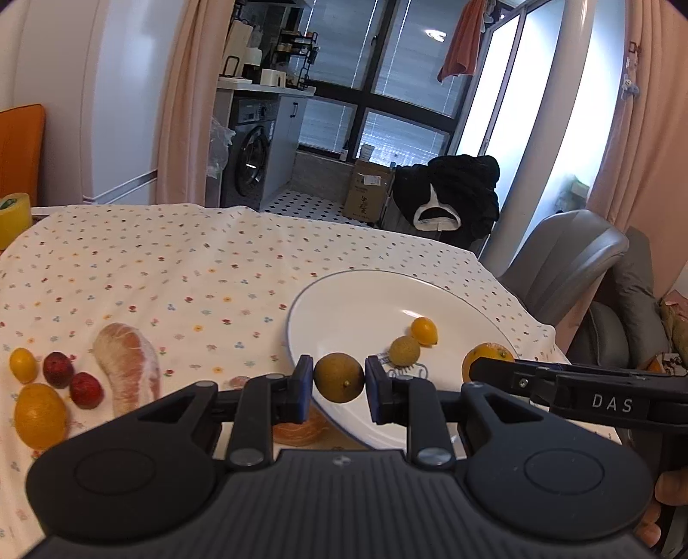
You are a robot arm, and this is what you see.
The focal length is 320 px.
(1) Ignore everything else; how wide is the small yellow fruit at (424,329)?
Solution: About 1.0 in, judging by the image.
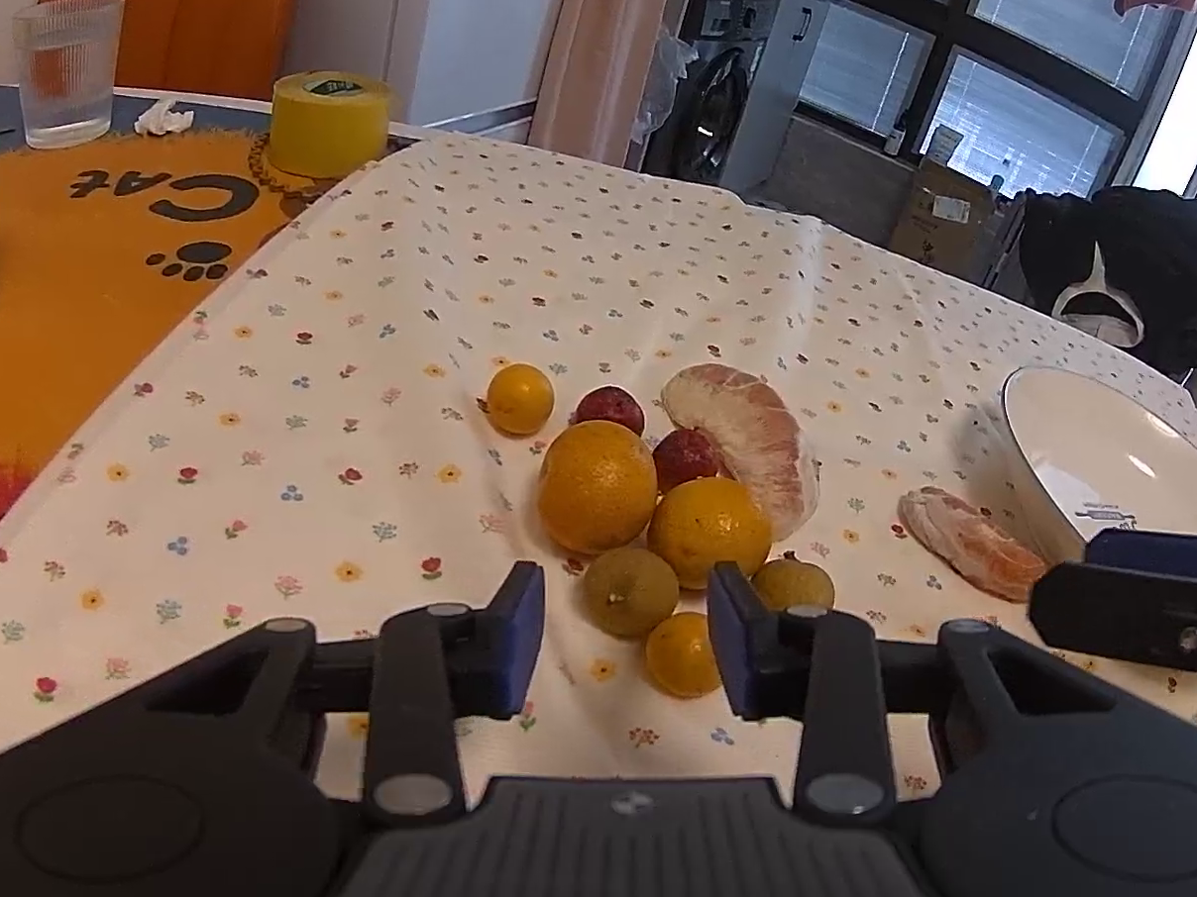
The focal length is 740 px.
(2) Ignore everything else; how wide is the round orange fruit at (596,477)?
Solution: About 1.4 in, judging by the image.
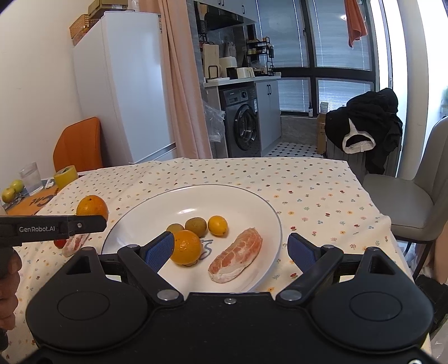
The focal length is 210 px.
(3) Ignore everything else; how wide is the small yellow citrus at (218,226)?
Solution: About 1.0 in, judging by the image.
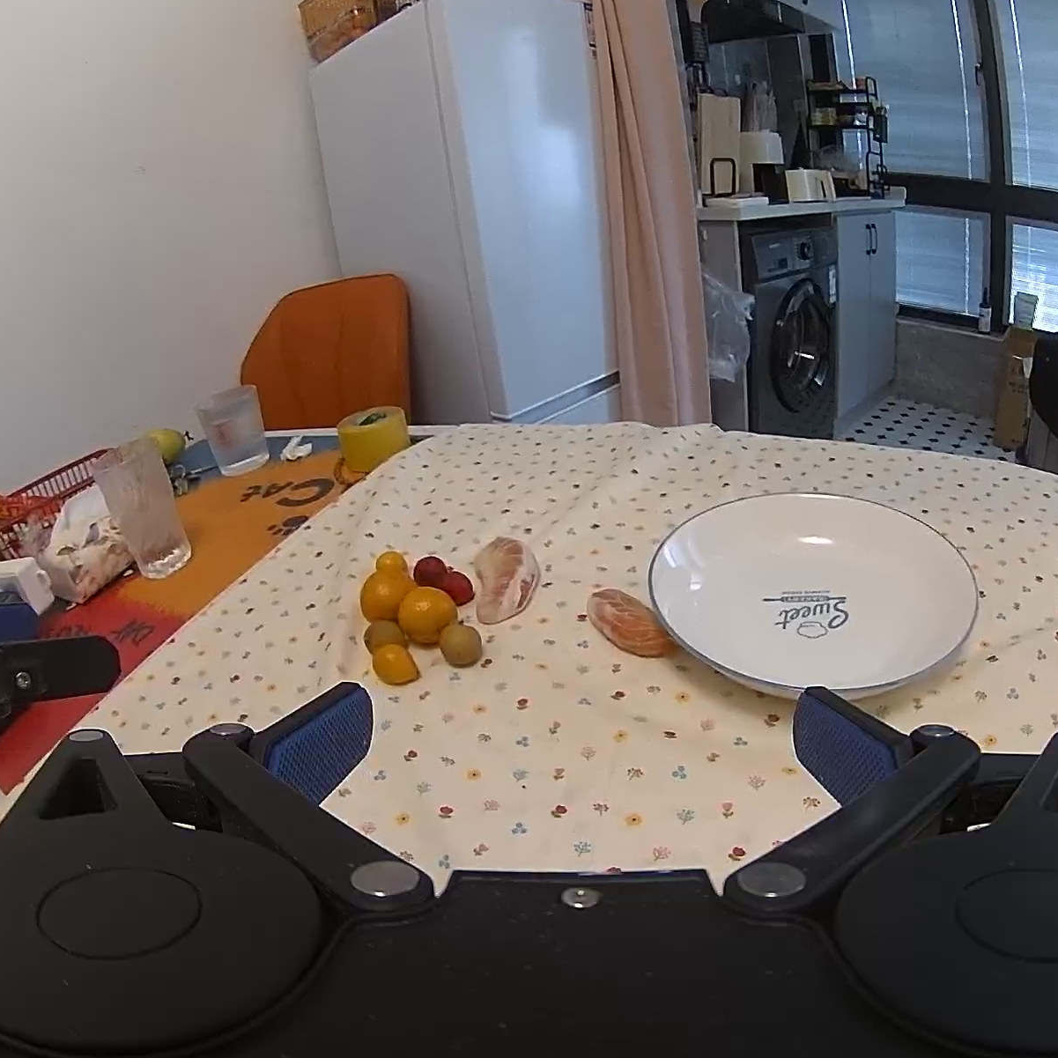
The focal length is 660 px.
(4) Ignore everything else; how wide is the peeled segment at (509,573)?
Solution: About 1.7 in, judging by the image.
